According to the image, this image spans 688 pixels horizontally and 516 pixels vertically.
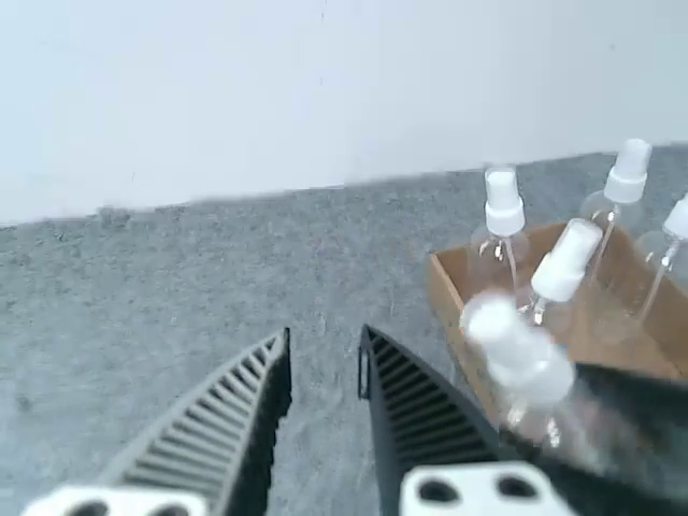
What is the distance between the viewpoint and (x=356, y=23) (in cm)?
43.0

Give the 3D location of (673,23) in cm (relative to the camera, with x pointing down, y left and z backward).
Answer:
(-22.2, -30.9, -44.9)

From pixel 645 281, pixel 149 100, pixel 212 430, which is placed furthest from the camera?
pixel 149 100

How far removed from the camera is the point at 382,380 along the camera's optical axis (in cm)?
10.4

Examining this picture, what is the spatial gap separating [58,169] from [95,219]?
0.063 meters

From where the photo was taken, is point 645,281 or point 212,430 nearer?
point 212,430

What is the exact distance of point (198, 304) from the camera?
436 mm

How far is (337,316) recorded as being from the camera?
0.418 meters

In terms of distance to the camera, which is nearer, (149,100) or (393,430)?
(393,430)

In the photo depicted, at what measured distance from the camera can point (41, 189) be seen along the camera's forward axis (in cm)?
52.9

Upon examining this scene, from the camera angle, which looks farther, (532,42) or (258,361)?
(532,42)

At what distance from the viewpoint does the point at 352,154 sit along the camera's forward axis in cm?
52.5

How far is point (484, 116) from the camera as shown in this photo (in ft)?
1.658

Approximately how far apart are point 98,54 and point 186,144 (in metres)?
0.110

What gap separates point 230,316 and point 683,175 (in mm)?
490

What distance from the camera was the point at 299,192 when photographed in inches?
21.48

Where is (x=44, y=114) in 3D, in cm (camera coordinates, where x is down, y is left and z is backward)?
(-14.2, 28.7, -47.0)

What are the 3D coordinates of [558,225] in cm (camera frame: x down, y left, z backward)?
(-3.1, -18.5, -41.5)

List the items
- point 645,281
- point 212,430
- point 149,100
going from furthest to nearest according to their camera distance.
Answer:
1. point 149,100
2. point 645,281
3. point 212,430

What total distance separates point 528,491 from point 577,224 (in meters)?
0.222

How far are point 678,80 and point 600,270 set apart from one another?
0.243 meters

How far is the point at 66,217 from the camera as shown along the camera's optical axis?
545 millimetres

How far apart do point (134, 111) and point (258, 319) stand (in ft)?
0.791
